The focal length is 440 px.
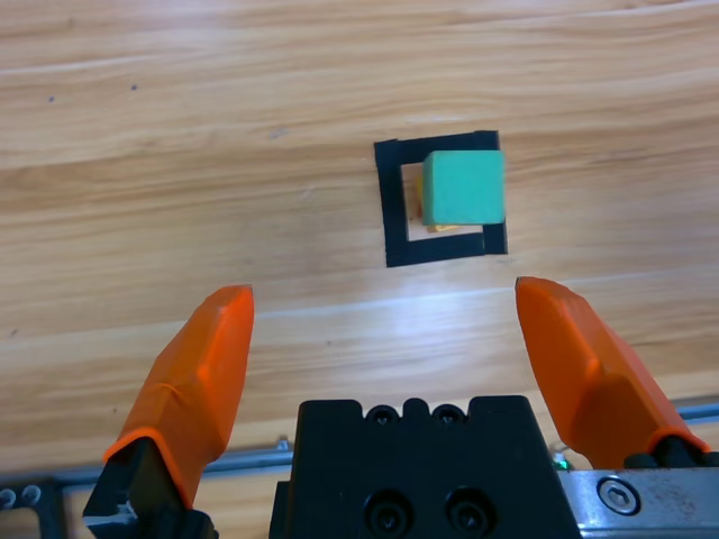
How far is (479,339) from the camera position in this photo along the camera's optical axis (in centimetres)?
37.3

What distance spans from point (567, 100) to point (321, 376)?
307 mm

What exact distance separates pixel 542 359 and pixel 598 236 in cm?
29.4

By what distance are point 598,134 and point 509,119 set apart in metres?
0.076

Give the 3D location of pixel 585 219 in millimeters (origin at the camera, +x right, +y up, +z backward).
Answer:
(190, 45, -368)

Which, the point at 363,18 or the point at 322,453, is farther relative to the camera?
the point at 363,18

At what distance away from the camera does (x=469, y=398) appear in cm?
37.5

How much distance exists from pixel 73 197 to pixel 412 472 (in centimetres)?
39.1

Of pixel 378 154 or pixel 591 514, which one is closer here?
pixel 591 514

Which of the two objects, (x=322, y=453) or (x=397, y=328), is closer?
(x=322, y=453)

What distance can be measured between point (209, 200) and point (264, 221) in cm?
4.8

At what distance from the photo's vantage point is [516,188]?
36.5 cm

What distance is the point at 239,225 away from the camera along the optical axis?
363 mm

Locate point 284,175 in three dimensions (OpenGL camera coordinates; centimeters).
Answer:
(-6.0, 8.0, -36.2)

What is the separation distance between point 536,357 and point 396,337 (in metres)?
0.248

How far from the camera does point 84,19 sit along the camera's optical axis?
0.351m

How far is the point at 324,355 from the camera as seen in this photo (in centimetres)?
37.1

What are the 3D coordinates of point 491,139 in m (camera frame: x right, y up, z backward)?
(0.109, 0.110, -0.363)

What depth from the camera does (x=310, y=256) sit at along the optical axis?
0.366 metres

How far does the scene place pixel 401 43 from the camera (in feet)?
1.170

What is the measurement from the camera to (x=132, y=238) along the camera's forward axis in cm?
36.2
